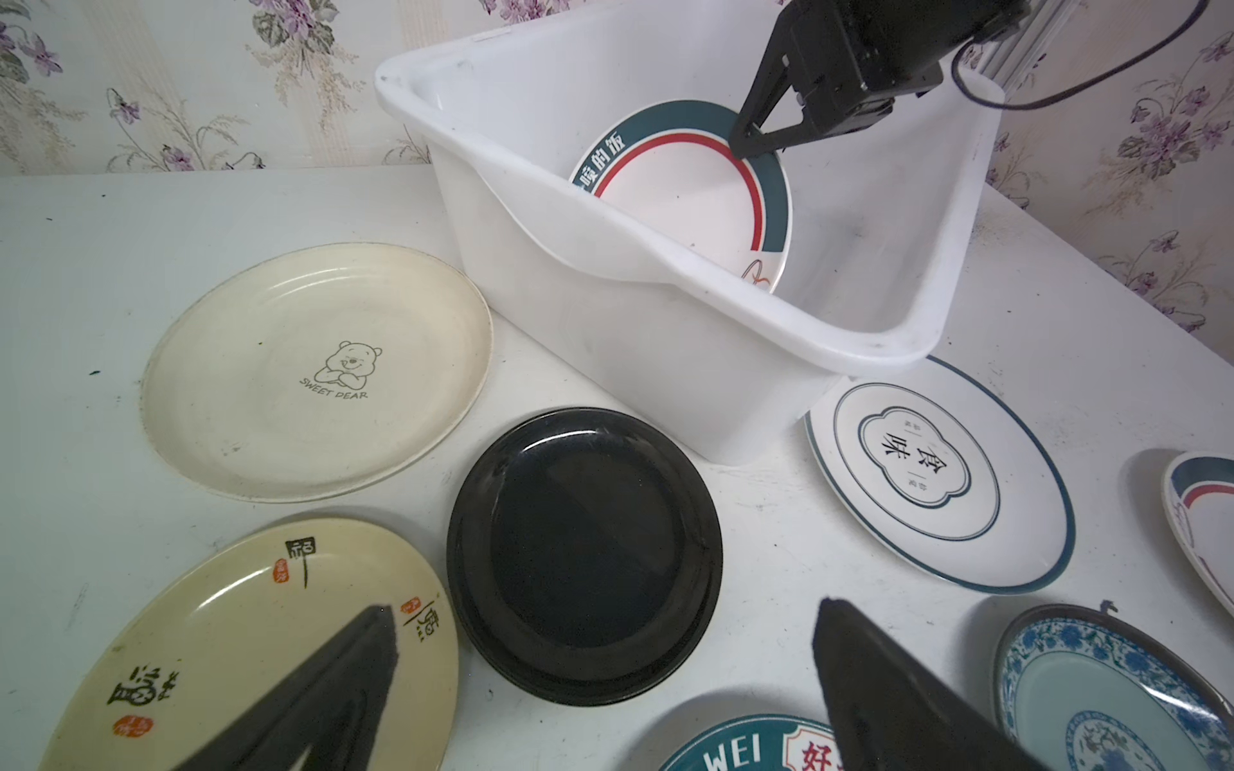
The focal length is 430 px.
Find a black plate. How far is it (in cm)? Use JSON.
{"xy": [585, 555], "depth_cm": 24.5}
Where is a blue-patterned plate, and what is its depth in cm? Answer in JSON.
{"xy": [1103, 702], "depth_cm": 23.5}
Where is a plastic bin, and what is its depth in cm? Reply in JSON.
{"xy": [722, 357], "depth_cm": 20.3}
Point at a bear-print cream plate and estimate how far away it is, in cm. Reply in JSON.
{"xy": [319, 371], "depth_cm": 29.9}
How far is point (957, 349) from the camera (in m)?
0.393
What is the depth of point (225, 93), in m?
0.400
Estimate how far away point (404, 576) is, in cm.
22.1
